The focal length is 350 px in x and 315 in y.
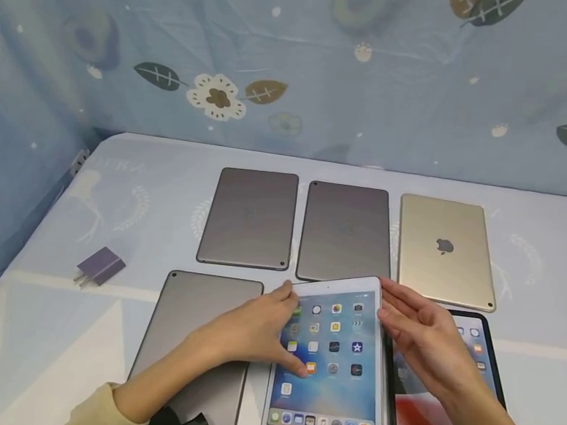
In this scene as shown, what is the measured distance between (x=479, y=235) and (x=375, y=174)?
20.0 cm

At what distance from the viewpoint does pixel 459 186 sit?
2.012ft

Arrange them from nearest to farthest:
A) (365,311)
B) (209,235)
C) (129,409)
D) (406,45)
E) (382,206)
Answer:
(129,409) < (365,311) < (406,45) < (209,235) < (382,206)

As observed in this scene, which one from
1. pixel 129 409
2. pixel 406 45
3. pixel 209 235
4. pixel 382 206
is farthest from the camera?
pixel 382 206

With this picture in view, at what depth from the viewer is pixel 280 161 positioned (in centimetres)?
62.4

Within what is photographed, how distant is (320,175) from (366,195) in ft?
0.28

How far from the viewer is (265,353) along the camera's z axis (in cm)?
34.3

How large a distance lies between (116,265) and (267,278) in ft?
0.67

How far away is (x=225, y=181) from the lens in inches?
23.10

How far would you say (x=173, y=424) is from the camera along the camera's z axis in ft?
1.09

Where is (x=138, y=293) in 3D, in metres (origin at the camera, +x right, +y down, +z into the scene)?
(-0.193, 0.119, 0.453)

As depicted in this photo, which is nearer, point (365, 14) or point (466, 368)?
point (466, 368)

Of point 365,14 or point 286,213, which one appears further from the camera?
point 286,213

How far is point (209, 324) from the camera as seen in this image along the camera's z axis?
335 mm

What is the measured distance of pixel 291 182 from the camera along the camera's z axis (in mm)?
592

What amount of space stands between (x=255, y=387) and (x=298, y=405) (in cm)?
5.9

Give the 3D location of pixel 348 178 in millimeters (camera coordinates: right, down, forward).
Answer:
(113, -65, 604)

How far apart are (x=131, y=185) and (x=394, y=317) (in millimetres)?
467

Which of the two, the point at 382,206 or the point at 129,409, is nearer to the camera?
the point at 129,409

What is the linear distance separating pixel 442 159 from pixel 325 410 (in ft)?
1.55

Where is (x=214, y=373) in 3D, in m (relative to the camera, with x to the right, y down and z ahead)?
(-0.080, 0.209, 0.393)

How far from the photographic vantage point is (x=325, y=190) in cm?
58.3

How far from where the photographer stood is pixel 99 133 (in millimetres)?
648
